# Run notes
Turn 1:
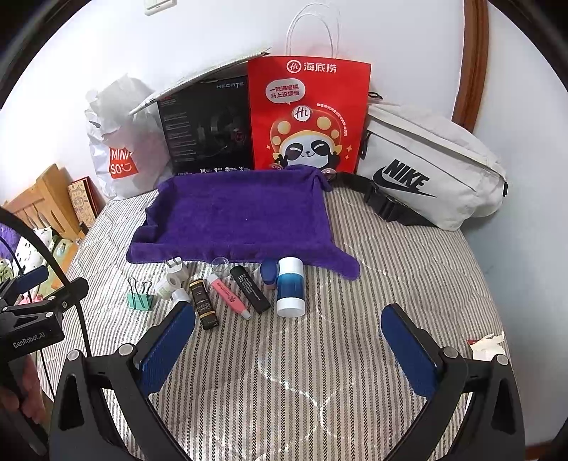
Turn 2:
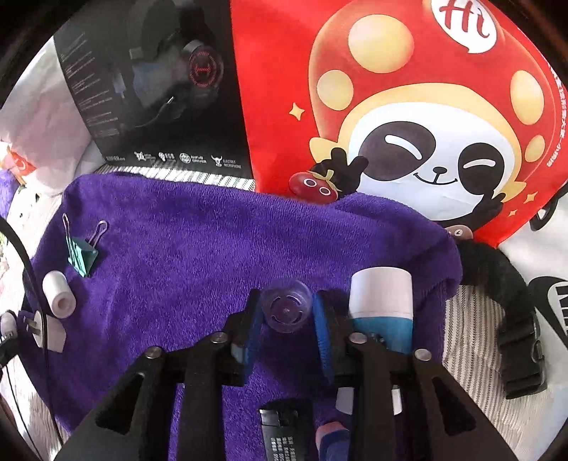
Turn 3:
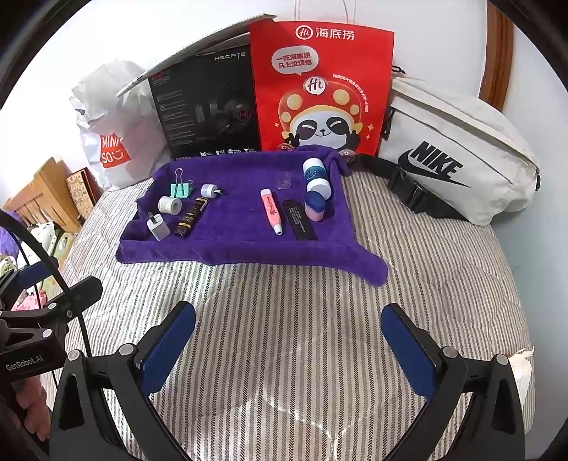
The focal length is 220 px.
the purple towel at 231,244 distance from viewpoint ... 247 mm
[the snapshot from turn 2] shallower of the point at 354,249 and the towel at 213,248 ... The point at 354,249
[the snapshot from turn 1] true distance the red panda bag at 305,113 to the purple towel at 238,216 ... 240 mm
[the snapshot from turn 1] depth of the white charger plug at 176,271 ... 289 mm
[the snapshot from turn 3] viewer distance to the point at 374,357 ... 195 mm
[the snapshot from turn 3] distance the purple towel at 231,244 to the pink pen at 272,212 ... 86 mm
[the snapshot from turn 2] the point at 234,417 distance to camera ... 91 mm
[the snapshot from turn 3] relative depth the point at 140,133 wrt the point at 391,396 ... 162 mm
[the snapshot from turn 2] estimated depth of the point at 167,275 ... 132 mm
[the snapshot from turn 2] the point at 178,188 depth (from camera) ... 128 mm
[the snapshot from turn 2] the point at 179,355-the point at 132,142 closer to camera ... The point at 179,355
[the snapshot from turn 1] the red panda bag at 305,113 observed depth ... 374 mm
